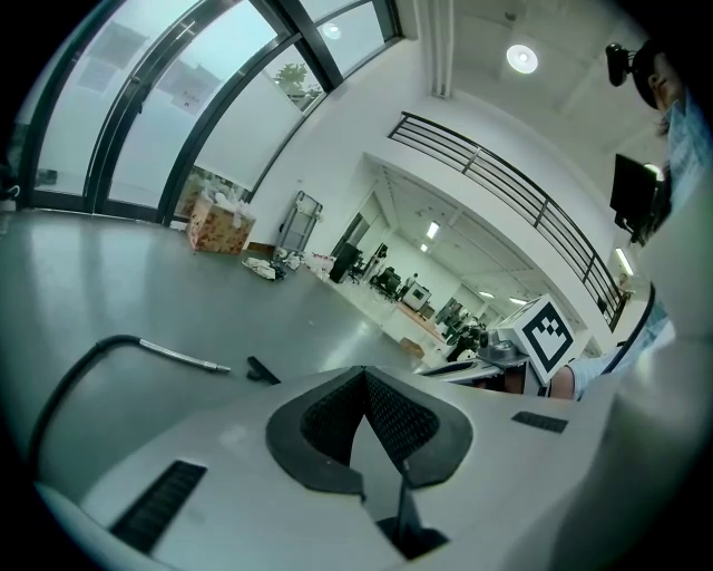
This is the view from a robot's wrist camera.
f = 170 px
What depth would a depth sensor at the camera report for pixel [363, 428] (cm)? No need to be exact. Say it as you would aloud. Eighty-eight centimetres.
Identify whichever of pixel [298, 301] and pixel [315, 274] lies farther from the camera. Pixel [315, 274].
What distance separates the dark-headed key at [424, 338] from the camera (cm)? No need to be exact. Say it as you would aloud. Not in frame.
